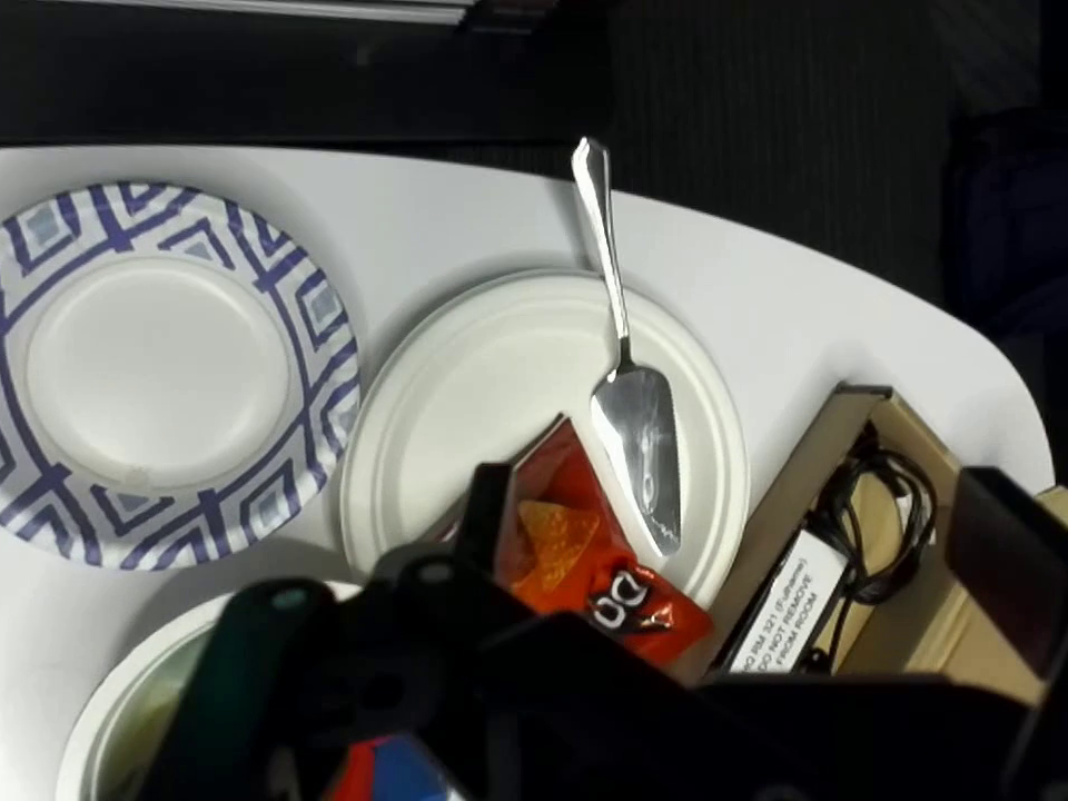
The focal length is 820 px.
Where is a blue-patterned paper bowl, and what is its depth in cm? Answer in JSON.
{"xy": [138, 359], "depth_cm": 33.7}
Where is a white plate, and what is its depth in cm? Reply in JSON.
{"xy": [498, 365], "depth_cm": 39.6}
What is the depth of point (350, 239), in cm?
37.7
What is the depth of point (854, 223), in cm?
137.4
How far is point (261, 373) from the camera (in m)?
0.36
